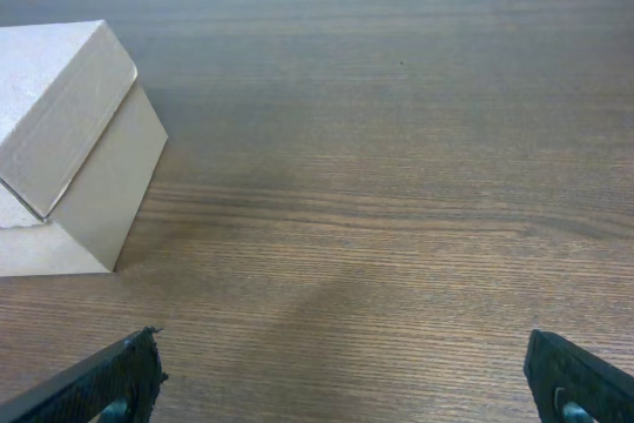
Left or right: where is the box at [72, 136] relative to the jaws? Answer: Relative to my fingers, the box at [72, 136] is on my left.
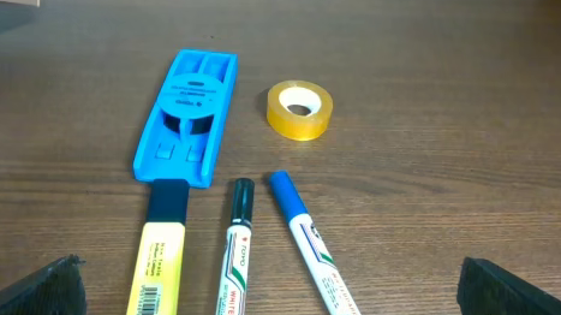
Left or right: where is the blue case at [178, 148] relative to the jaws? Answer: Relative to my fingers, the blue case at [178, 148] is on my left.
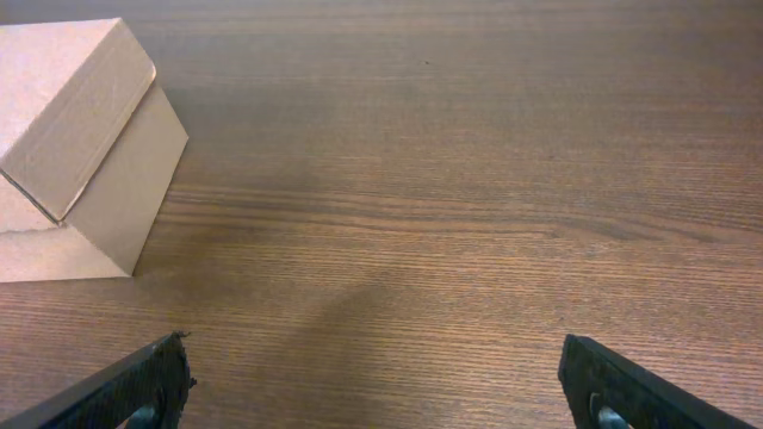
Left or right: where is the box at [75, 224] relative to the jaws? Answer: Relative to my fingers, the box at [75, 224] is on my left.
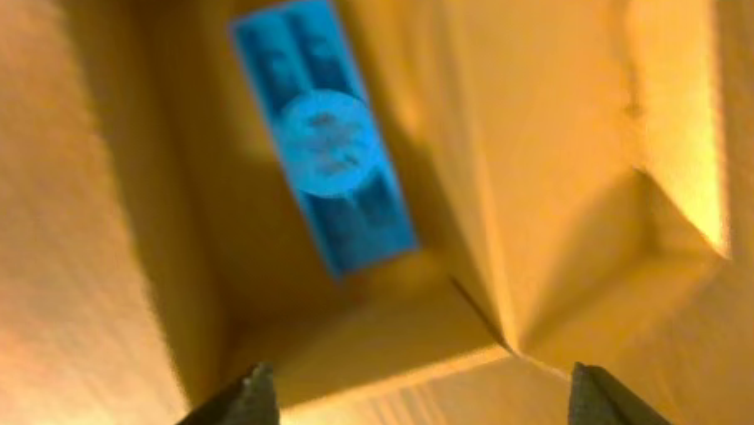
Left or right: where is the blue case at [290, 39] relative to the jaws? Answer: Relative to my fingers, the blue case at [290, 39] is on my left.
